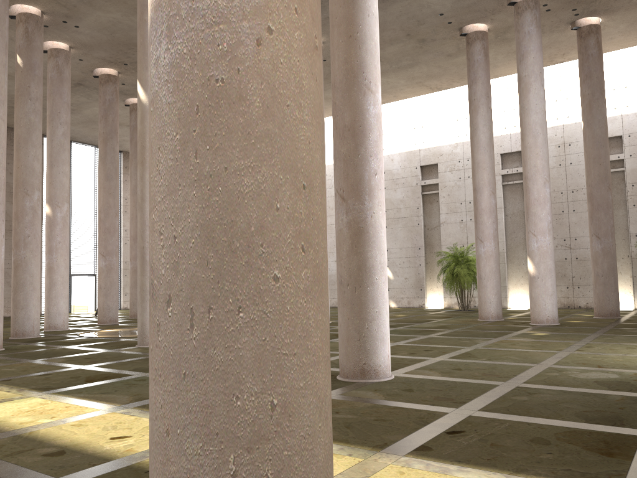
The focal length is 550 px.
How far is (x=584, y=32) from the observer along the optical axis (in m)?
19.6

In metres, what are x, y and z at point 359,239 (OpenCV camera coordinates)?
(0.62, 0.00, 8.34)

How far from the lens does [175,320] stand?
7.10 feet

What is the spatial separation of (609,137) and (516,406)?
21.1 m

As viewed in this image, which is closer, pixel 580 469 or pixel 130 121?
pixel 580 469

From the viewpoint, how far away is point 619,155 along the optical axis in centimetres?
2345

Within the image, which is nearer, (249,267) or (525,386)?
(249,267)

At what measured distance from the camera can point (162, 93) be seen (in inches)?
89.9

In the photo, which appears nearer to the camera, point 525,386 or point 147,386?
point 525,386

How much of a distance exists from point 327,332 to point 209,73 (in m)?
1.19

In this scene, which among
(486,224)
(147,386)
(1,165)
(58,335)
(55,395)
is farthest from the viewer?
(486,224)

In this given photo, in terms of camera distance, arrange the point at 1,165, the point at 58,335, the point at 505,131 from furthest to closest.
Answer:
the point at 505,131 → the point at 58,335 → the point at 1,165

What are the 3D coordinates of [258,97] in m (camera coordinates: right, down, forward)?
(-0.24, -0.56, 2.20)

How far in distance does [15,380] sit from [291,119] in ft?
29.1

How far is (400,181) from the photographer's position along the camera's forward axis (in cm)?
2933

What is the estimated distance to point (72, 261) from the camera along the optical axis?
33.6 meters

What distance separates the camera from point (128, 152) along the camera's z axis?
37003mm

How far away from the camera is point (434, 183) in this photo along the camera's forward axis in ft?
92.6

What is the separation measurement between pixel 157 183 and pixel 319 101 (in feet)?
2.60

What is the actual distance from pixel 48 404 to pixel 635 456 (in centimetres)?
666

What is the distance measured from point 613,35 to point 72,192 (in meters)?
29.7

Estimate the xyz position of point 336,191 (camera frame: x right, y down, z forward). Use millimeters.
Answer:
(278, -746, 8651)

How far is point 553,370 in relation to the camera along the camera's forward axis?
8.78 m
